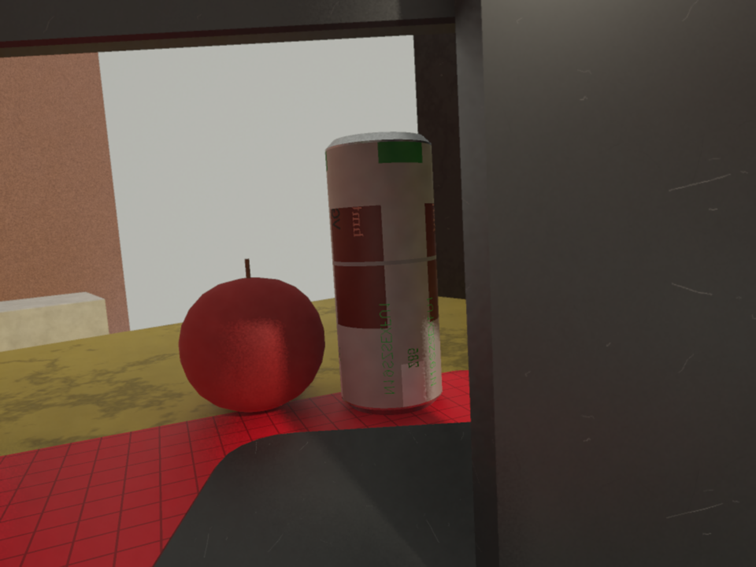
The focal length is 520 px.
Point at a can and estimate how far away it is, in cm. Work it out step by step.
Location: (384, 271)
Endpoints: (377, 133), (393, 414)
Size in pixels = √((393 - 377)² + (414 - 133)²) = 281 px
Real size ≈ 13.1 cm
Depth = focal length · real size / size in pixels = 520 · 13.1 / 281 = 24.2 cm
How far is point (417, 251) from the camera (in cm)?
24.4
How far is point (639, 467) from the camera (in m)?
0.097
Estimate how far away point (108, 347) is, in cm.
44.6
